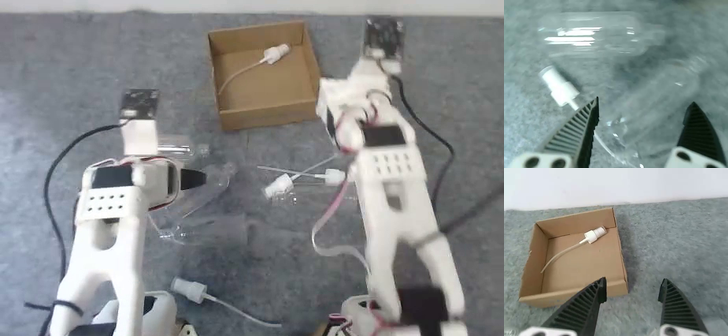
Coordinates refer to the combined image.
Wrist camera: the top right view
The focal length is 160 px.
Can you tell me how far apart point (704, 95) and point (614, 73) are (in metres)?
0.096

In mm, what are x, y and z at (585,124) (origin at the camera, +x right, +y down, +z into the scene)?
(-19, 25, 101)

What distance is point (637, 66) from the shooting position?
0.560ft

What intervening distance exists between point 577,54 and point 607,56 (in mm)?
34

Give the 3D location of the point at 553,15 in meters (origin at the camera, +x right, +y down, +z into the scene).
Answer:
(-0.071, -0.080, 0.182)

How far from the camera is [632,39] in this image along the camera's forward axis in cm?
16.8

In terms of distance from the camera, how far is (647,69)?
0.168 metres

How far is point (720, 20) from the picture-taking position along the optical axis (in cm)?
15.7

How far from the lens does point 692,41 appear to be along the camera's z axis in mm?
161

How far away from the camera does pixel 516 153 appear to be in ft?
0.617

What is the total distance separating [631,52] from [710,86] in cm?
8.9

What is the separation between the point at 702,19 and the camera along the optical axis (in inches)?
6.22

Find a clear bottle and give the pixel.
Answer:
(661, 89)

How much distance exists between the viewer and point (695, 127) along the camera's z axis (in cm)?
9.5

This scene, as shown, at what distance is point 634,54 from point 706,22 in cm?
7.8
